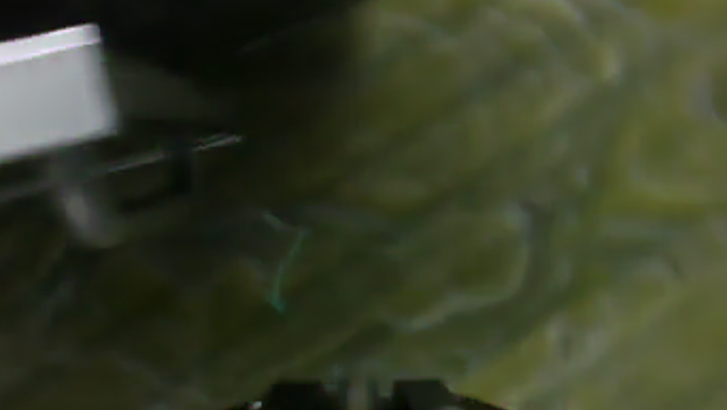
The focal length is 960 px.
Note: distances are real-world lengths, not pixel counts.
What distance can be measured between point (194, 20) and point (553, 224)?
0.756 feet

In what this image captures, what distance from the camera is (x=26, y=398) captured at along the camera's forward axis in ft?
1.703

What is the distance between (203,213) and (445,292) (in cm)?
13.5

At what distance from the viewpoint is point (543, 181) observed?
507mm

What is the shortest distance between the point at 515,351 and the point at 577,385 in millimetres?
37

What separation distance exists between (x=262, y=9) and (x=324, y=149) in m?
0.125

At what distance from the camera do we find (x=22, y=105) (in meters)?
0.240

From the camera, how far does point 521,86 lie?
1.654 ft

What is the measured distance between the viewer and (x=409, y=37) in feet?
1.654

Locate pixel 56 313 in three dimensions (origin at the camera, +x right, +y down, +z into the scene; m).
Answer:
(-0.162, 0.057, 0.516)

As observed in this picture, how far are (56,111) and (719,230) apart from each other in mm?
376

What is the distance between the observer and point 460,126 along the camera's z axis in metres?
0.506

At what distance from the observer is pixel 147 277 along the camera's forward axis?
514 mm

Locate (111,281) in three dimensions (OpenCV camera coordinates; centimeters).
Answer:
(-13.3, 4.0, 51.5)

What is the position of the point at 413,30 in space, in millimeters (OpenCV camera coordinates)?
(27, -93, 504)

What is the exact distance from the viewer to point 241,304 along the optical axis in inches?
20.21

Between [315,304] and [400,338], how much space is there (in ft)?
0.158

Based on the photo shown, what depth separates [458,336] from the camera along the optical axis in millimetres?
512
